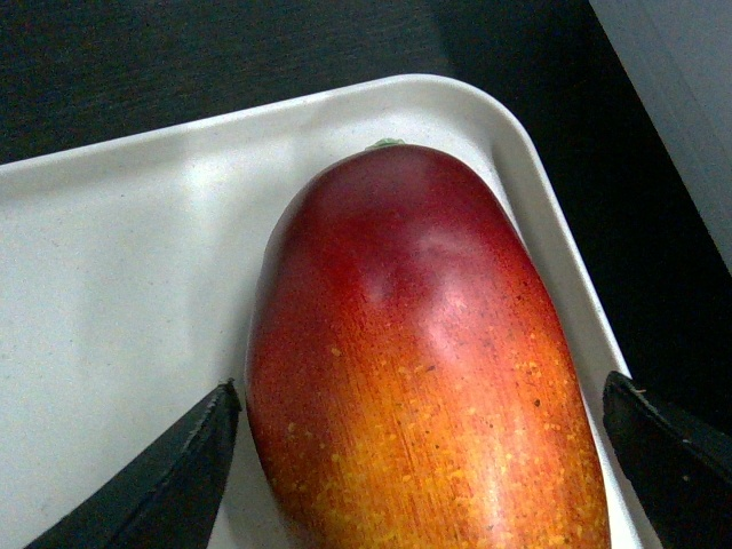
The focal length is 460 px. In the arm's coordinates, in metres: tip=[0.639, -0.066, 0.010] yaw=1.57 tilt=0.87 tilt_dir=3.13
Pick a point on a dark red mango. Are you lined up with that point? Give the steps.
Dark red mango: at (423, 379)
Where the gripper would land if it went straight down: (416, 386)
Gap right in the picture ≈ -0.002 m
Gap up in the picture ≈ -0.002 m
Picture right, in the arm's axes = (cos(yaw), sin(yaw)) = (cos(1.57), sin(1.57)) = (0.001, 1.000)
Picture up, in the arm's axes = (-sin(yaw), cos(yaw)) = (-1.000, 0.001)
Move = gap right × picture right + gap up × picture up = -0.002 × (0.001, 1.000) + (-0.002) × (-1.000, 0.001) = (0.002, -0.002) m
Goal = tip + move = (0.639, -0.066) + (0.002, -0.002) = (0.641, -0.068) m
Distance to move = √(0.002² + (-0.002)²) = 0.003 m
Lined up (within 0.02 m)? 0.003 < 0.02, so yes
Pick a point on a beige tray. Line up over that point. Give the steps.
Beige tray: at (116, 287)
Where the gripper would land if it went straight down: (416, 386)
Gap right in the picture ≈ -0.081 m
Gap up in the picture ≈ 0.031 m
Picture right, in the arm's axes = (cos(yaw), sin(yaw)) = (cos(1.57), sin(1.57)) = (0.001, 1.000)
Picture up, in the arm's axes = (-sin(yaw), cos(yaw)) = (-1.000, 0.001)
Move = gap right × picture right + gap up × picture up = -0.081 × (0.001, 1.000) + 0.031 × (-1.000, 0.001) = (-0.031, -0.081) m
Goal = tip + move = (0.639, -0.066) + (-0.031, -0.081) = (0.608, -0.147) m
Distance to move = √((-0.031)² + (-0.081)²) = 0.087 m
Lined up before moving (within 0.02 m)? 0.087 ≥ 0.02, so no
